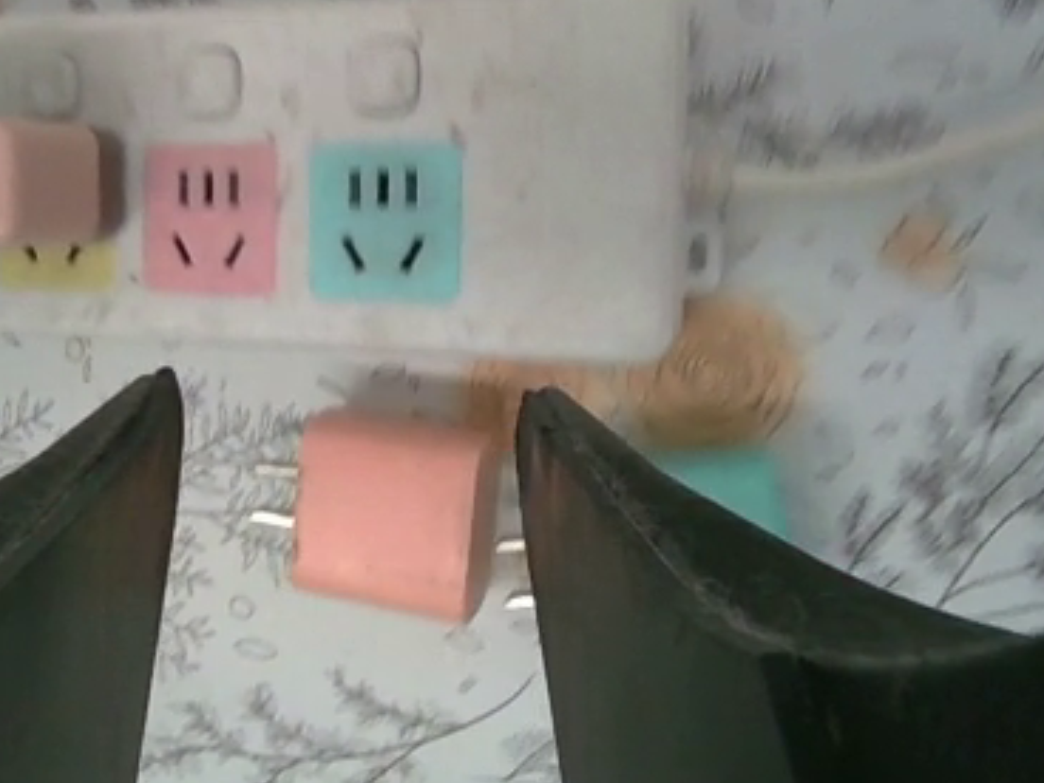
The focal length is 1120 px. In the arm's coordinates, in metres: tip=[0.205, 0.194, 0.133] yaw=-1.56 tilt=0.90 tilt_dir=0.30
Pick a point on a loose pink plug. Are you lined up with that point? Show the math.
Loose pink plug: pixel (398, 514)
Going straight down, the gripper lands at: (499, 349)
Gap right in the image ≈ -0.023 m
Gap up in the image ≈ -0.038 m
Image right, in the arm's axes = (cos(yaw), sin(yaw)) = (cos(-1.56), sin(-1.56)) = (0.011, -1.000)
Image up, in the arm's axes = (-sin(yaw), cos(yaw)) = (1.000, 0.011)
Move = gap right × image right + gap up × image up = -0.023 × (0.011, -1.000) + (-0.038) × (1.000, 0.011) = (-0.038, 0.023) m
Goal = tip + move = (0.205, 0.194) + (-0.038, 0.023) = (0.167, 0.217) m
Distance to move = √((-0.038)² + 0.023²) = 0.044 m
Lined up (within 0.02 m)? 0.044 ≥ 0.02, so no
